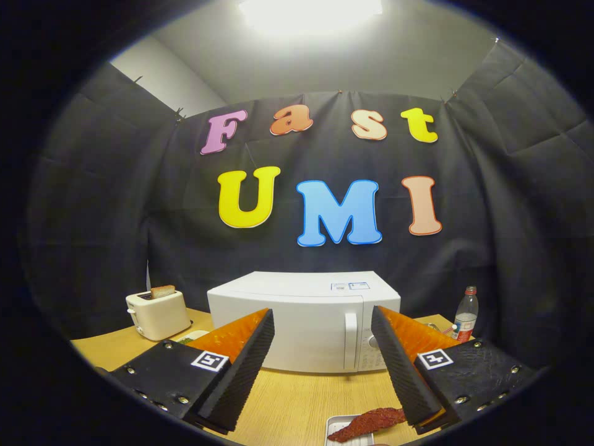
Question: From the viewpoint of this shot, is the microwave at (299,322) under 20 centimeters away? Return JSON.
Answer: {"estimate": false}

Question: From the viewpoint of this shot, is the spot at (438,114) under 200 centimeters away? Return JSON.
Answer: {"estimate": true}

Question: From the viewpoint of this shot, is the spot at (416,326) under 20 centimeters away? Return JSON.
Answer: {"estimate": true}

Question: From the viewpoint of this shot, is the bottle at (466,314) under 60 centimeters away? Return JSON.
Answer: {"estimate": true}

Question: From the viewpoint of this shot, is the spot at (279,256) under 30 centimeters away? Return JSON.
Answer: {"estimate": false}

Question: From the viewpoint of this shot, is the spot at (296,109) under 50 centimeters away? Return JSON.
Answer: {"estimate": false}

